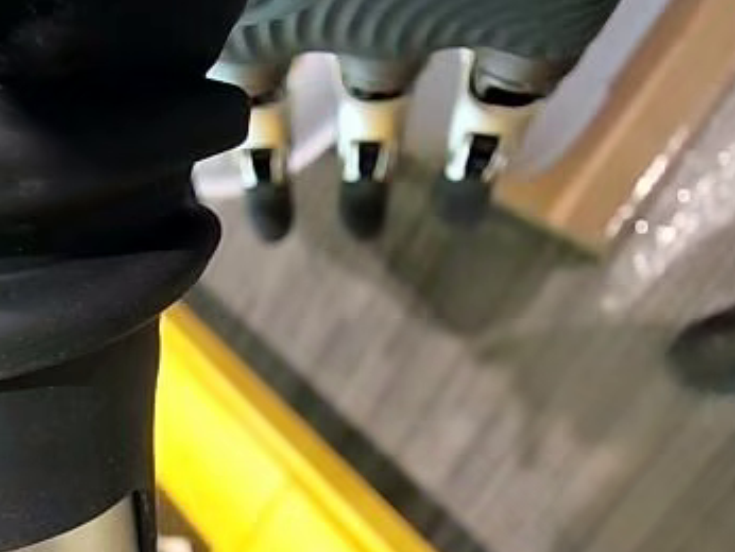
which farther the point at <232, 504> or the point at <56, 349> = point at <232, 504>
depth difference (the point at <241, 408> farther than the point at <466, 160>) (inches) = 17.5
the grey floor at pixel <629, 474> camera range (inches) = 23.4
